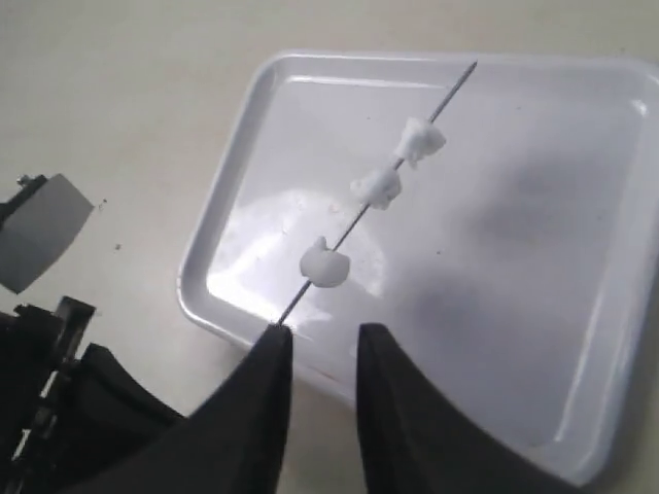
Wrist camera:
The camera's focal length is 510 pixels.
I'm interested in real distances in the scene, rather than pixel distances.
1. The spot at (201, 419) to the spot at (500, 63), how far?
0.25 m
2. How far apart are the spot at (588, 371) and the spot at (228, 119) in real space, point to point?
0.28 m
3. Compare the spot at (288, 212) with the spot at (48, 418): which one is closer to the camera?
The spot at (48, 418)
4. Checking: how far is the spot at (228, 119) from my camera right now?
0.38 m
